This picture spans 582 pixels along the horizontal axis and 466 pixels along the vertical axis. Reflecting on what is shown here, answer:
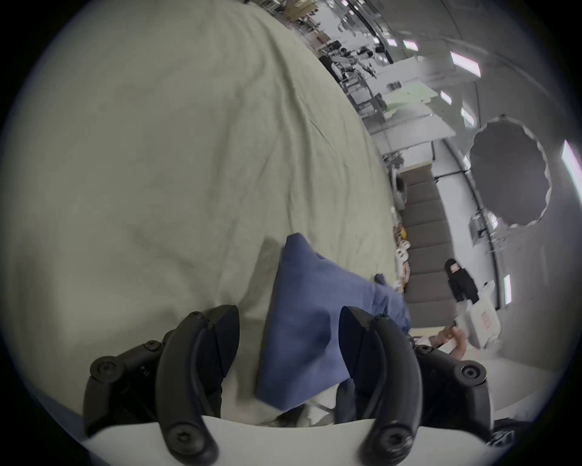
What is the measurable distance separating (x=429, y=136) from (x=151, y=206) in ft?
10.921

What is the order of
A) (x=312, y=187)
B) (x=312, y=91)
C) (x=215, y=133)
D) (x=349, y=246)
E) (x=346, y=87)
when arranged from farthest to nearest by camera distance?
(x=346, y=87), (x=312, y=91), (x=349, y=246), (x=312, y=187), (x=215, y=133)

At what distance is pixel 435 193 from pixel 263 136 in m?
1.277

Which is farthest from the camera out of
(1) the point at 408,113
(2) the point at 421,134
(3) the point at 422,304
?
(1) the point at 408,113

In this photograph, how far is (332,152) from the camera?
0.251 m

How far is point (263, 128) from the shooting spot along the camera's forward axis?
136 mm

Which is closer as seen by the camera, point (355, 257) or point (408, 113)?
point (355, 257)

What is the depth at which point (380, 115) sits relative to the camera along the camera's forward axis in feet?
9.841

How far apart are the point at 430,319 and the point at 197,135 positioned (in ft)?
3.685

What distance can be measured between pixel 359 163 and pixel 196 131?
1.338 ft

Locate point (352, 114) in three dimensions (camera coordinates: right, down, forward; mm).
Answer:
(249, -488, 564)

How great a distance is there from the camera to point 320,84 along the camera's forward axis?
339mm

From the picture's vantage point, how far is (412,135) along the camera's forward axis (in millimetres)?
2158

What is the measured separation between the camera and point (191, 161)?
0.081m

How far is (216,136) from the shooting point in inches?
3.80

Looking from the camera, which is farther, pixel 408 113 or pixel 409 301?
pixel 408 113

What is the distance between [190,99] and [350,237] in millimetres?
246

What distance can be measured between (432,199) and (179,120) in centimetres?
131.7

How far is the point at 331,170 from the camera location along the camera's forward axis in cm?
23.2

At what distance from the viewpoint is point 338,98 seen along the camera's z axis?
0.457 metres

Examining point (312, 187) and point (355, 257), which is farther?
point (355, 257)

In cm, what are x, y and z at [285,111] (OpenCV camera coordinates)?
(-0.6, -14.2, 16.8)

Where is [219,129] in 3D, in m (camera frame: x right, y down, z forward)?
(-0.049, -0.073, 0.099)
